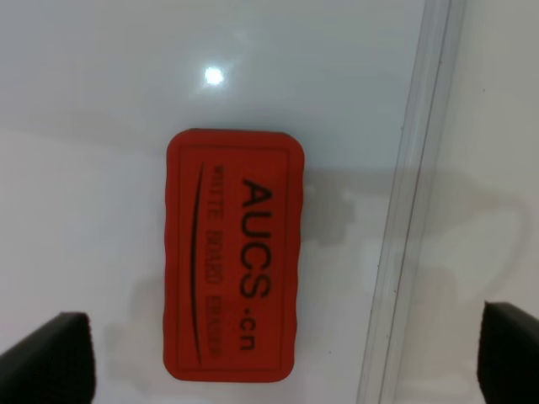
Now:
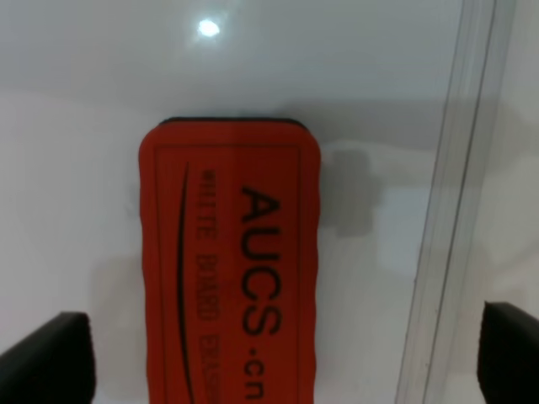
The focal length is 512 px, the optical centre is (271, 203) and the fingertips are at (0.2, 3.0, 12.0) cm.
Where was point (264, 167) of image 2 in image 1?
[260, 164]
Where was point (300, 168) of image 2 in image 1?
[288, 167]
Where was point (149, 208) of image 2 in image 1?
[172, 194]
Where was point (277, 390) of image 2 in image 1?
[265, 344]
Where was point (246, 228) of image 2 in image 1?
[245, 211]
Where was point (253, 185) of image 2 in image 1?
[252, 178]
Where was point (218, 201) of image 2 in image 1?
[225, 190]
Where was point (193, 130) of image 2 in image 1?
[208, 135]
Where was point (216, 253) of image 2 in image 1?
[221, 230]
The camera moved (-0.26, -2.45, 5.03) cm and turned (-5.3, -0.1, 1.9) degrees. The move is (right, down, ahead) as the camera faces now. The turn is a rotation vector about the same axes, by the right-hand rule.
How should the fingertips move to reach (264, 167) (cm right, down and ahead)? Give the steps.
Same point in image 1: (260, 164)
Lens distortion: small
With the camera's turn undone = (260, 164) rotated by (5.3, 0.1, -1.9) degrees = (259, 116)
Disparity in y = 116 - 167 = -51 px
Pixels from centre = 116 - 203 = -87 px
Depth = (focal length * move down - pixels from centre * move ahead) / disparity = (512 * (-2.45) - (-87) * 5.03) / (-51) = (-1254.4 - (-437.61)) / (-51) = -816.79 / (-51) = 16.0 cm
Right of the camera = (x - centre x) * depth / focal length = (264 - 271) * 16.0 / 512 = -0.2 cm
Down from the camera = (y - centre y) * depth / focal length = (167 - 203) * 16.0 / 512 = -1.1 cm
From the fingertips = (right, down, depth) - fingertips = (-0.2, -1.1, 16.0) - (0.2, 3.0, 12.0) = (-0.4, -4.1, 4.0) cm
If I closed now, would that point be between the fingertips? no
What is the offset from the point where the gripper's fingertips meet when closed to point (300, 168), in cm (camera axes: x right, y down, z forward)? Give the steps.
Same point in image 1: (288, 167)
Lens distortion: small
With the camera's turn undone = (288, 167) rotated by (5.3, 0.1, -1.9) degrees = (287, 118)
Disparity in y = 118 - 168 = -50 px
Pixels from centre = 118 - 203 = -85 px
Depth = (focal length * move down - pixels from centre * move ahead) / disparity = (512 * (-2.45) - (-85) * 5.03) / (-50) = (-1254.4 - (-427.55)) / (-50) = -826.85 / (-50) = 16.5 cm
Right of the camera = (x - centre x) * depth / focal length = (300 - 271) * 16.5 / 512 = 0.9 cm
Down from the camera = (y - centre y) * depth / focal length = (168 - 203) * 16.5 / 512 = -1.1 cm
From the fingertips = (right, down, depth) - fingertips = (0.9, -1.1, 16.5) - (0.2, 3.0, 12.0) = (0.7, -4.1, 4.5) cm
If I closed now, would that point be between the fingertips? no
